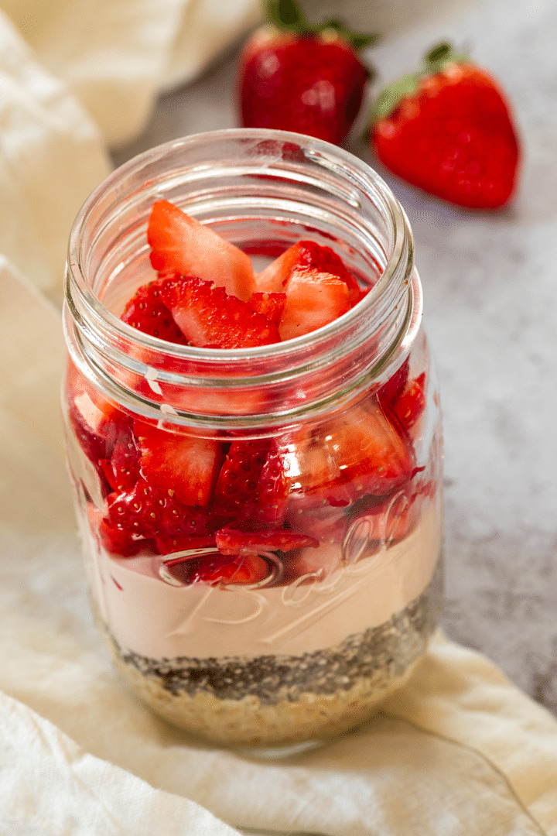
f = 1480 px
- How wide is the glass jar at pixel (281, 439) from the gripper's point of view? Reply in plain English.
- Looks like 0.072 m.
- In this image, is the jar mouth narrower than 0.16 m? Write 1 for yes and 0 for no.
- 1
- real length of the glass jar at pixel (281, 439)? Reply in plain English.
- Best guess, 0.119 m.
- Compare the jar mouth with the sliced strawberry at pixel (349, 460): which one is closer to the camera? Reply in plain English.
- Going with the sliced strawberry.
